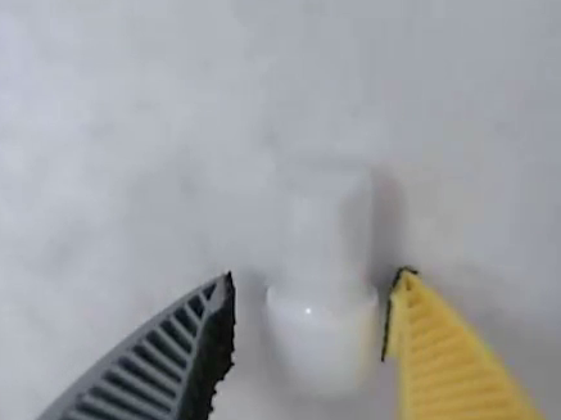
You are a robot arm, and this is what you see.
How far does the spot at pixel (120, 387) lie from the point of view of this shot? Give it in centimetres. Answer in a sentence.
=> The spot at pixel (120, 387) appears at a camera distance of 9.6 cm.
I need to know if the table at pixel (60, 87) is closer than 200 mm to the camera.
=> yes
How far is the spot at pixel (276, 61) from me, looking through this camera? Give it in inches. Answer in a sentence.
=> Measured from the camera, the spot at pixel (276, 61) is 4.4 in away.
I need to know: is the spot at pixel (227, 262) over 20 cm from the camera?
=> no
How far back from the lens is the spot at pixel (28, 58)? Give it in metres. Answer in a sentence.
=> The camera sees the spot at pixel (28, 58) at a depth of 0.115 m.
